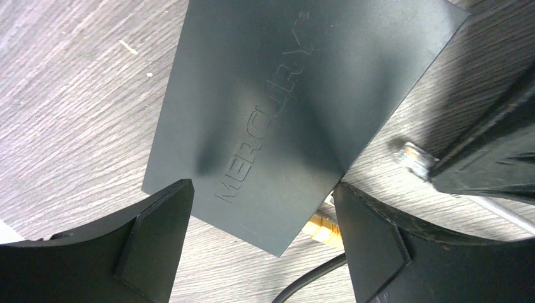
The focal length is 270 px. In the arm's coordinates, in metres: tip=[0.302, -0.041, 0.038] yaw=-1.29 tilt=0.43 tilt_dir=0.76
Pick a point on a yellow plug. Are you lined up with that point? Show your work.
Yellow plug: at (320, 228)
Going straight down, the gripper lands at: (262, 182)
Gap right in the picture ~ 0.035 m
Gap up in the picture ~ -0.037 m
Picture right, in the arm's axes = (cos(yaw), sin(yaw)) = (cos(-1.29), sin(-1.29)) = (0.277, -0.961)
Picture up, in the arm's axes = (-sin(yaw), cos(yaw)) = (0.961, 0.277)
Move = gap right * picture right + gap up * picture up = 0.035 * (0.277, -0.961) + (-0.037) * (0.961, 0.277) = (-0.026, -0.044) m
Target = tip + move = (0.302, -0.041) + (-0.026, -0.044) = (0.276, -0.085) m
Distance to move = sqrt((-0.026)**2 + (-0.044)**2) = 0.051 m
Lined up (within 0.02 m)? 0.051 >= 0.02, so no
